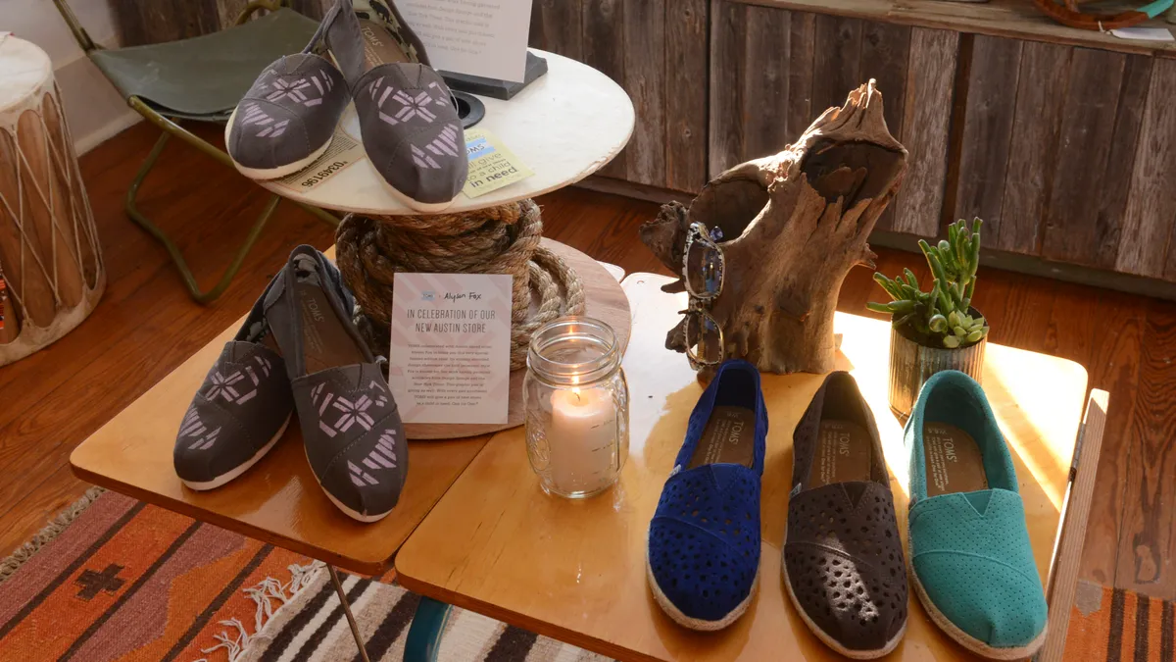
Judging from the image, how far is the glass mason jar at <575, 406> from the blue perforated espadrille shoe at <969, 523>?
That's roughly 0.30 m.

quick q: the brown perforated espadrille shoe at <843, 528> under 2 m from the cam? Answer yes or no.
Yes

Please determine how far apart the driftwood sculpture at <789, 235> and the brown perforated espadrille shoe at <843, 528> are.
approx 0.25 m

